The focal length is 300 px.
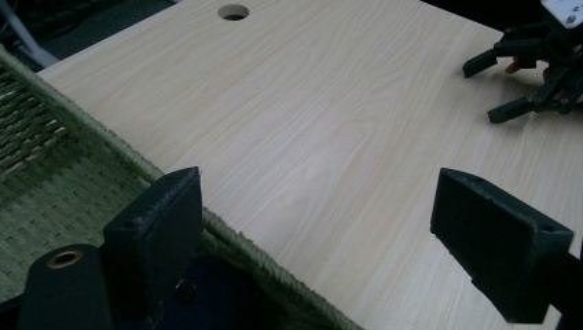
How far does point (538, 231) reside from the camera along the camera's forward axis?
62 millimetres

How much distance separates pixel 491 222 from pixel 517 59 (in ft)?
1.42

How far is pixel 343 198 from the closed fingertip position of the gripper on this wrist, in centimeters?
18.8

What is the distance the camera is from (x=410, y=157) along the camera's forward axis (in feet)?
1.08

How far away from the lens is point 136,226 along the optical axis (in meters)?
0.06

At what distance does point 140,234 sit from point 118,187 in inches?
9.94

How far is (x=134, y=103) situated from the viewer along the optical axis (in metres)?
0.35

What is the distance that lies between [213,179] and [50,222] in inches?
5.66

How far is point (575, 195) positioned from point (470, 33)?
0.29m

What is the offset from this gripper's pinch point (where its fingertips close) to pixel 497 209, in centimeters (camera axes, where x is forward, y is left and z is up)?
(-4.1, -4.1, -0.3)

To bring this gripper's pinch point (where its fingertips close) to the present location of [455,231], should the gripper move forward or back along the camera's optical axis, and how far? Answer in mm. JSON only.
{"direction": "back", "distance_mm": 27}

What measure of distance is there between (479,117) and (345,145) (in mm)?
183

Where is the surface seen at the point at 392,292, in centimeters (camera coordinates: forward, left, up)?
(25.0, -8.5, -10.7)

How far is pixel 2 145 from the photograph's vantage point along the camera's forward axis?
10.33 inches

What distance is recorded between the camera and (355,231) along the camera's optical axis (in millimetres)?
277

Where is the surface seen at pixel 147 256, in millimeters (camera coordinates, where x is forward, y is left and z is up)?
(65, 31, -20)

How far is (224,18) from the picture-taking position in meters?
0.46

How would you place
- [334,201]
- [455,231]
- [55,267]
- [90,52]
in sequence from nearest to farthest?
[55,267]
[455,231]
[334,201]
[90,52]

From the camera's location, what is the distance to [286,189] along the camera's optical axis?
297 millimetres

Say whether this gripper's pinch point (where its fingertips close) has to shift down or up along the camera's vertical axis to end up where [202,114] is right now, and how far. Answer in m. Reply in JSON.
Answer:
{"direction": "up", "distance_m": 0.066}

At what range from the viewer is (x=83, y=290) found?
0.174 feet

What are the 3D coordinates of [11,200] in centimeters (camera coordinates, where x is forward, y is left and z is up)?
(26.8, 25.3, -3.1)

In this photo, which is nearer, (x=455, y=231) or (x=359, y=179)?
(x=455, y=231)

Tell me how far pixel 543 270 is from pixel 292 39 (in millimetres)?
431

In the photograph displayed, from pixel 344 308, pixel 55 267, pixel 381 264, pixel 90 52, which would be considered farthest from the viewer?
pixel 90 52

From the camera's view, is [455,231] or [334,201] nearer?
[455,231]

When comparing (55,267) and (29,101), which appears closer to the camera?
(55,267)
